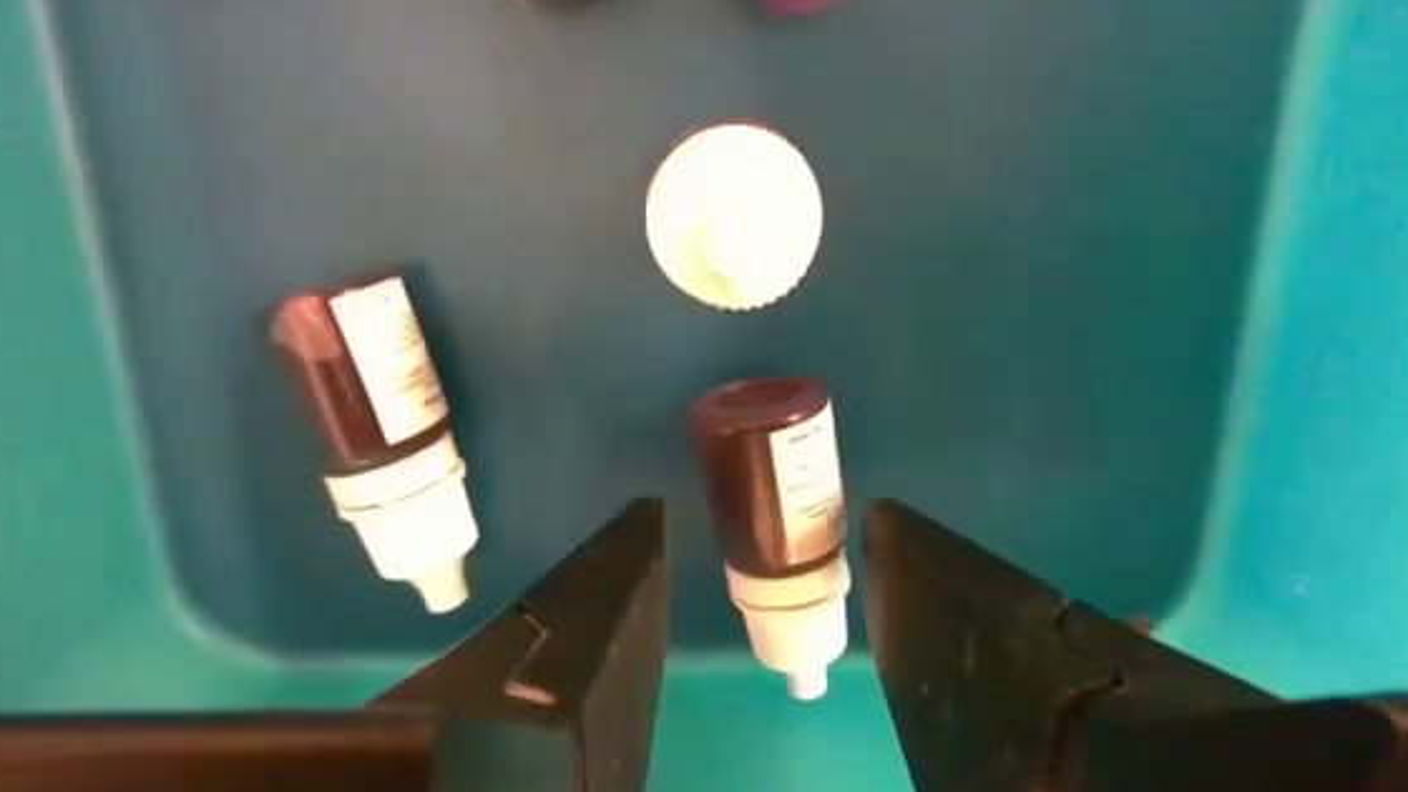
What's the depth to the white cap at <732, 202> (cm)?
7.7cm
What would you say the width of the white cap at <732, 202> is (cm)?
1.7cm
